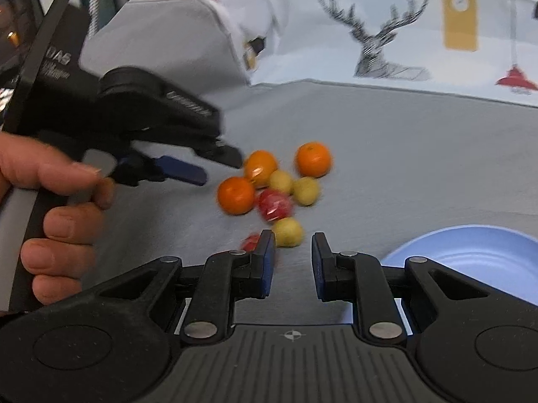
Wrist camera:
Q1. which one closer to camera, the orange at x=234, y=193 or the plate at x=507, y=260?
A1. the plate

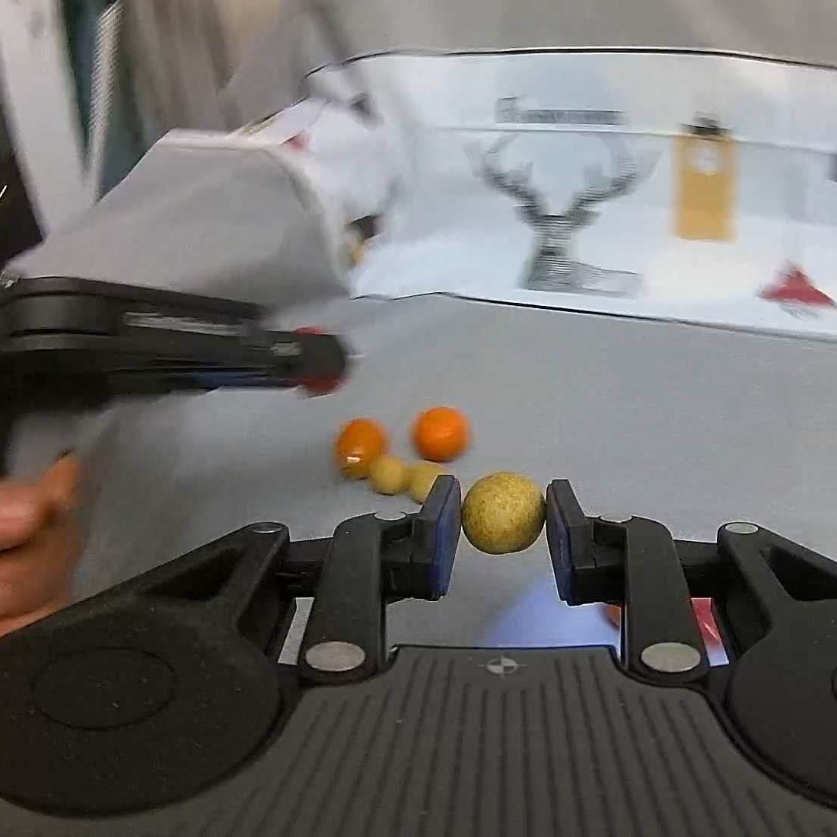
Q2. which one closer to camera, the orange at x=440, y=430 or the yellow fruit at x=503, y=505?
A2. the yellow fruit

